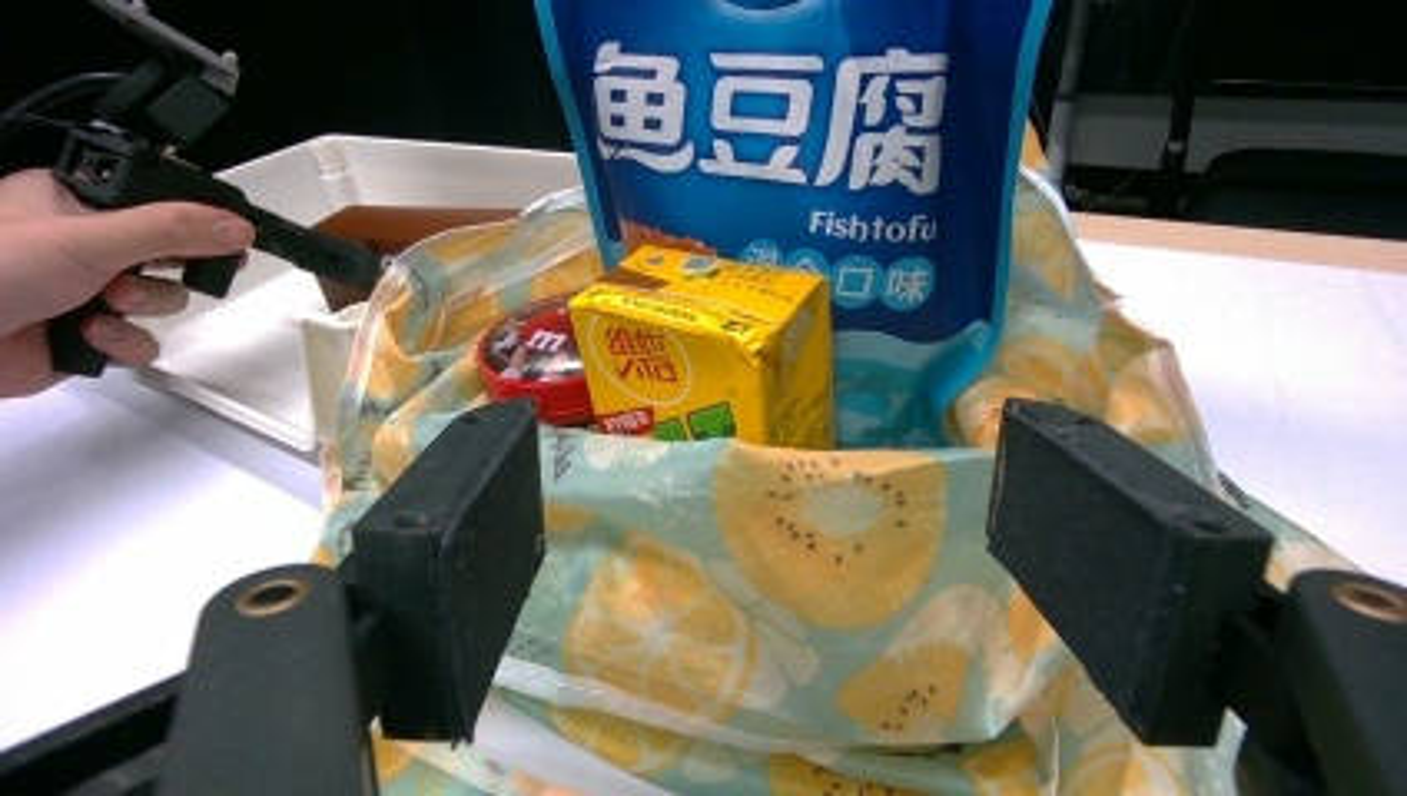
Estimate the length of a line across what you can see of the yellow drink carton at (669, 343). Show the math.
Physical size: about 7.3 cm
Edge pixels: (577, 338), (832, 353)
Apparent size = sqrt((832 - 577)^2 + (353 - 338)^2) = 255 px
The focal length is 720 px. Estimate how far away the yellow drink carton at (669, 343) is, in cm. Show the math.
Distance from the camera = focal length * physical size / apparent size = 720 * 7.3 / 255 = 20.6 cm
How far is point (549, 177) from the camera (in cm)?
42.5
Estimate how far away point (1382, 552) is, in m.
0.231
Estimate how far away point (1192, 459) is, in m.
0.156
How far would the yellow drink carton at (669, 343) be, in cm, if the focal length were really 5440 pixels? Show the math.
Distance from the camera = focal length * physical size / apparent size = 5440 * 7.3 / 255 = 155.7 cm
